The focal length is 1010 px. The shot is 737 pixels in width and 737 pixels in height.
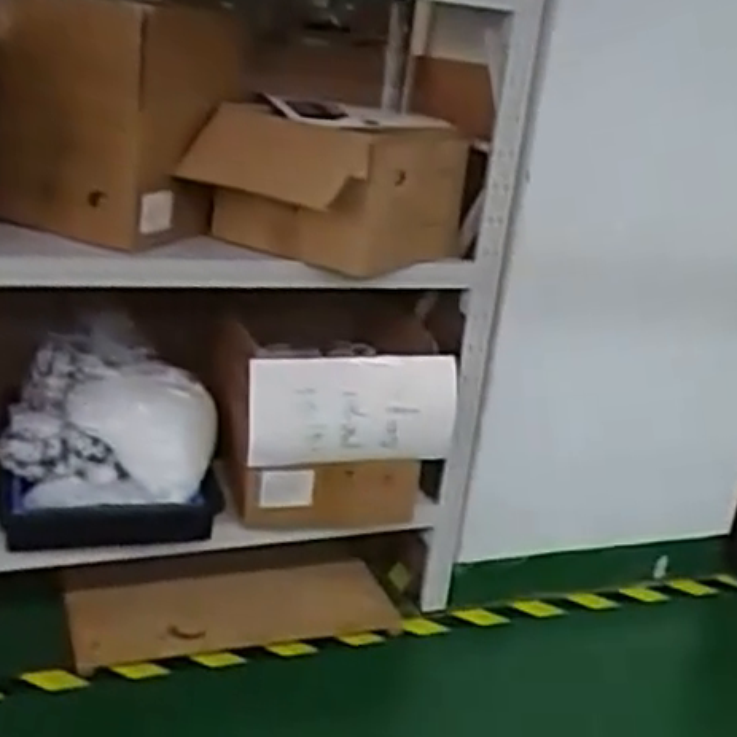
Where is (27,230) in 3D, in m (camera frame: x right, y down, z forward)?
(-0.506, -0.206, 1.496)

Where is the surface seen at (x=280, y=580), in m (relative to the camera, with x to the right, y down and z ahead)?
(-0.171, 0.412, 1.988)

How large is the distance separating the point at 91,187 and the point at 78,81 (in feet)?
0.572

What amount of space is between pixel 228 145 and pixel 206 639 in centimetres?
87.8

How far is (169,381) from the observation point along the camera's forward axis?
5.583ft

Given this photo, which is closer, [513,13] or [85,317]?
[513,13]

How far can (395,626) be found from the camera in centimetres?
194.1

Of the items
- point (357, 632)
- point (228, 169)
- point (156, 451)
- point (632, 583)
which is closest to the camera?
point (228, 169)

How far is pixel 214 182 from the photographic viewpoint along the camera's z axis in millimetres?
1498

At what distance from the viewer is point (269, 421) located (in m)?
1.654

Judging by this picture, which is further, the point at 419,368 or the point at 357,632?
the point at 357,632

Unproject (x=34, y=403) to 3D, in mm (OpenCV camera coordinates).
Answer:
(-565, 59, 1714)

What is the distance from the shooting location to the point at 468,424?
71.71 inches

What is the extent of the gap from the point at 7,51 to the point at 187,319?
523 millimetres

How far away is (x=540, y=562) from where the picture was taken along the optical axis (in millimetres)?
2111

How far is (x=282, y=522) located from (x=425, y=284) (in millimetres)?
481

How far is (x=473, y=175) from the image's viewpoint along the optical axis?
170.1cm

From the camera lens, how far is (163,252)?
153.2 cm

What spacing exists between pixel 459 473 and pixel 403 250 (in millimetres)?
412

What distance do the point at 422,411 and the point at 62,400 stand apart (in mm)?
597

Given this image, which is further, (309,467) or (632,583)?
(632,583)

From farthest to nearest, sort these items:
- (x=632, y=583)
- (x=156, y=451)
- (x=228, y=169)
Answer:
(x=632, y=583)
(x=156, y=451)
(x=228, y=169)

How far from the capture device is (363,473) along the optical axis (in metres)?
1.742
